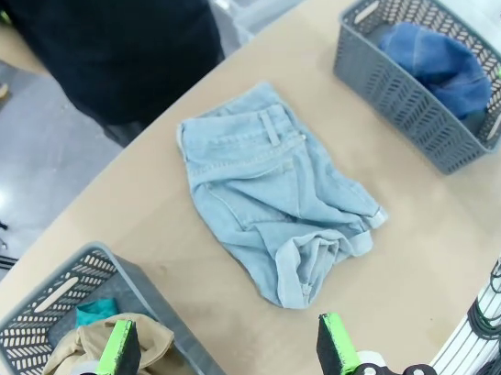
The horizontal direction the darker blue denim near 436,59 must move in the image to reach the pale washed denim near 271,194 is left.
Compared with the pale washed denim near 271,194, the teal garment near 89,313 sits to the left in the photo.
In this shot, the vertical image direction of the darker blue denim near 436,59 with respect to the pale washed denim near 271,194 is up.
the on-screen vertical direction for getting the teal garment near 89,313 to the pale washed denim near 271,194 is up
